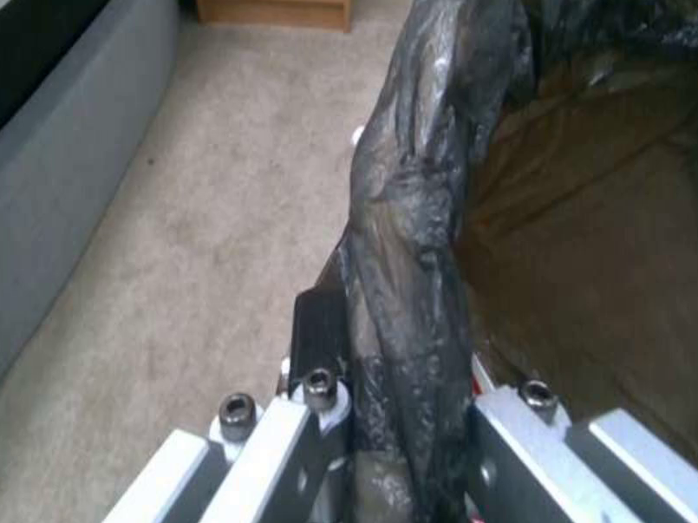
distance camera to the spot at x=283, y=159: 81.7 centimetres
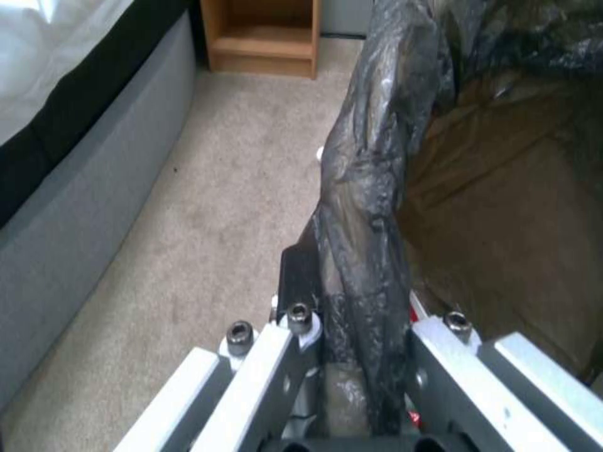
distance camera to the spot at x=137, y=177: 74.1 centimetres
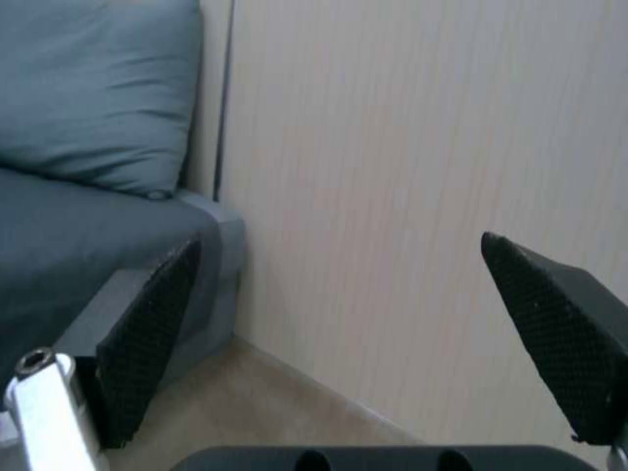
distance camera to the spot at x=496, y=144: 60.6 centimetres
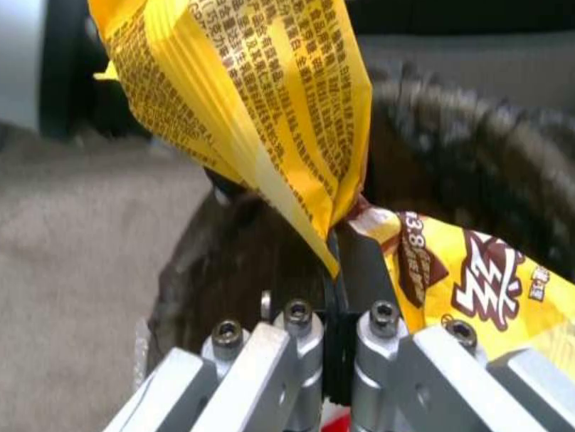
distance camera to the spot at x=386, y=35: 75.3 centimetres
